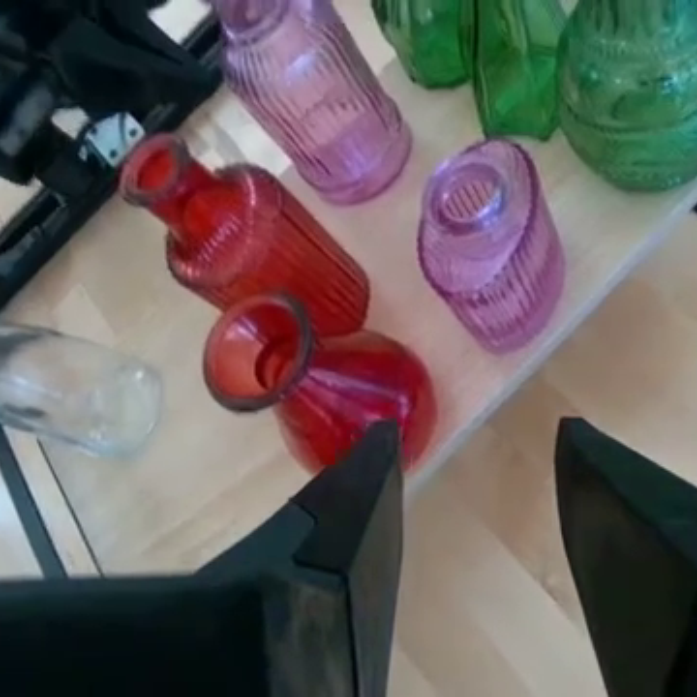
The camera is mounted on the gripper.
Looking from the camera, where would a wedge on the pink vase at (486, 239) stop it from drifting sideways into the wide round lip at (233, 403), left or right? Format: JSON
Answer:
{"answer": "left"}
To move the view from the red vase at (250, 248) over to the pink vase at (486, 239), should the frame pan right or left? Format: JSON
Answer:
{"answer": "right"}
